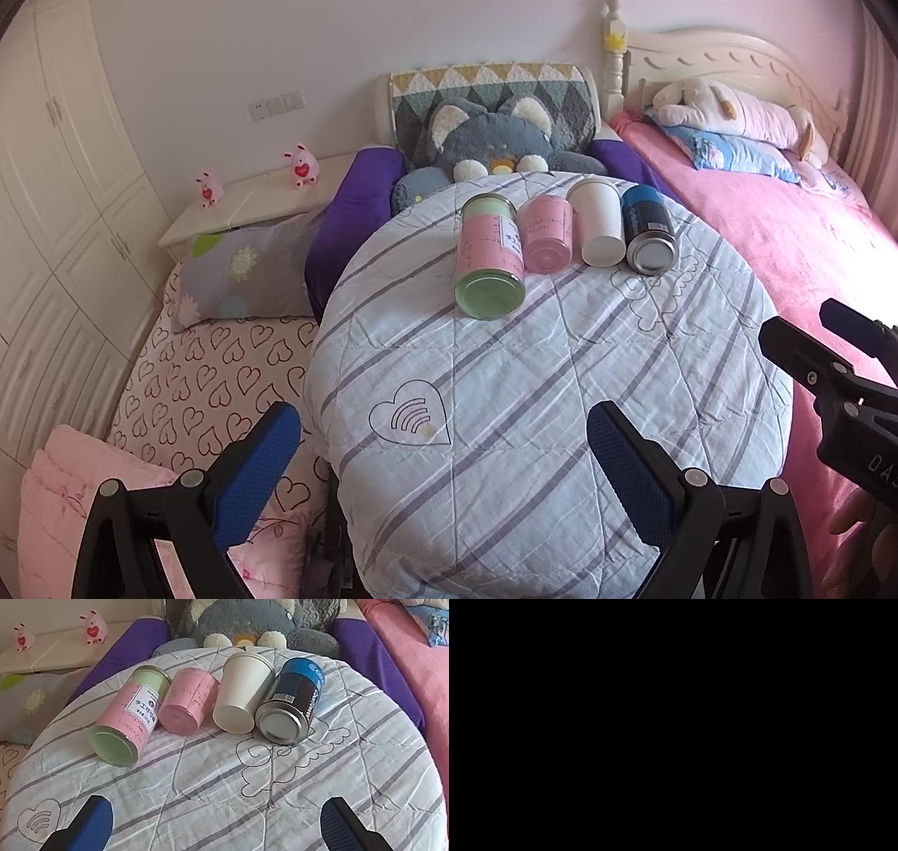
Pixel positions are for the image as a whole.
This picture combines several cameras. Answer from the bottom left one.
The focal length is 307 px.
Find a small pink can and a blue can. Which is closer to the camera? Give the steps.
Small pink can: at (189, 700), depth ~ 36.8 cm
Blue can: at (292, 700), depth ~ 32.8 cm
Compare the depths: 32.8 < 36.8
Answer: blue can
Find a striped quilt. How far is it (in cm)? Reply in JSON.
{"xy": [221, 827], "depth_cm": 28.5}
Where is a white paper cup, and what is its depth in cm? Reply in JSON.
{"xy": [243, 692], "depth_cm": 36.5}
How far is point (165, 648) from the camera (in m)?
0.99
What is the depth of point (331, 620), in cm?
100.4
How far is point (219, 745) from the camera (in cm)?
37.3
